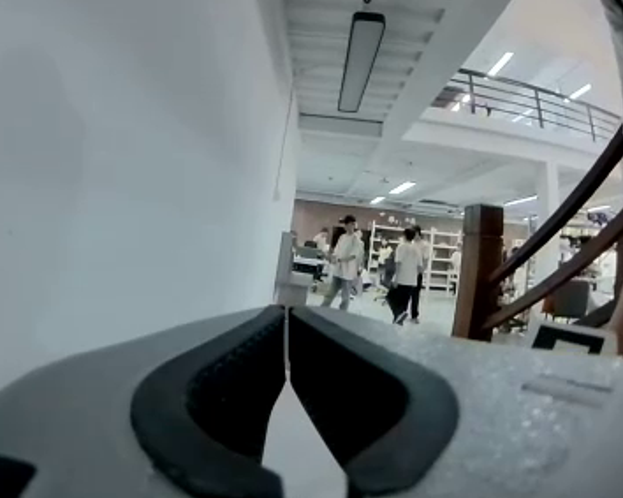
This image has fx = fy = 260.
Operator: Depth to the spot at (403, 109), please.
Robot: 2.45 metres
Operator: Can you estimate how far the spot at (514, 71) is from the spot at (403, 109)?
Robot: 2.81 metres
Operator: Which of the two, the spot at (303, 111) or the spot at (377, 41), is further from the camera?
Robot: the spot at (303, 111)
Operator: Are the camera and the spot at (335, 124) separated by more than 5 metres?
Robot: no
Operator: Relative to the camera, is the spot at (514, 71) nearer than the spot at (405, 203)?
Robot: yes
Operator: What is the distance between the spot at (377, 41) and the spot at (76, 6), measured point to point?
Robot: 1.52 metres
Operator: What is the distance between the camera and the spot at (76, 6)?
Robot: 0.18 metres
